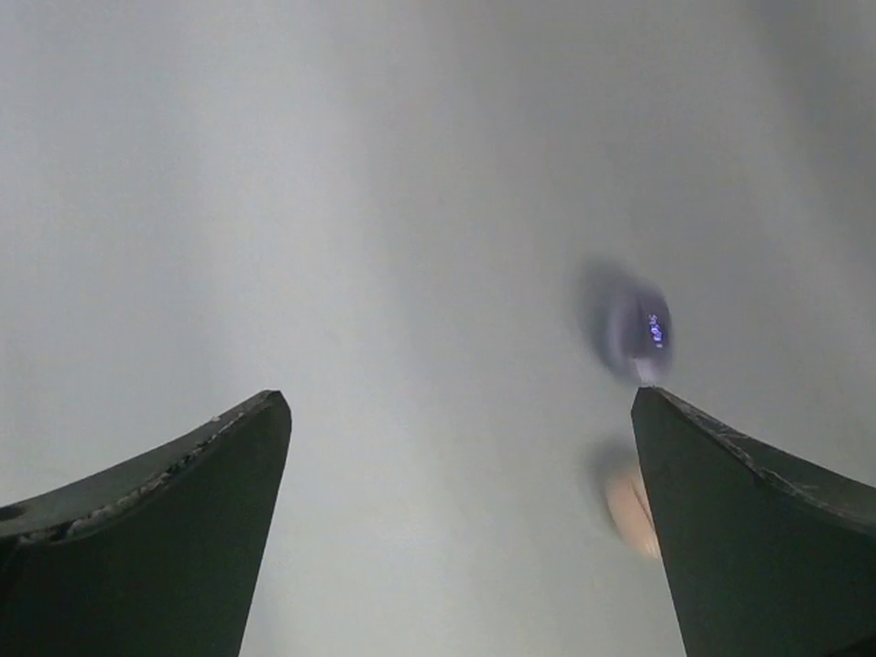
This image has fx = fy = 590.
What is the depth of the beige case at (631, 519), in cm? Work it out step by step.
Real size ≈ 5.6 cm
Opposite edges: (618, 469), (640, 554)
Apparent size = sqrt((640 - 618)^2 + (554 - 469)^2) = 88 px
Distance = focal length * real size / apparent size = 590 * 5.6 / 88 = 37.5 cm
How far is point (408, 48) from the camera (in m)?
0.412
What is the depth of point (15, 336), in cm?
32.0
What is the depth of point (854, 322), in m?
0.460
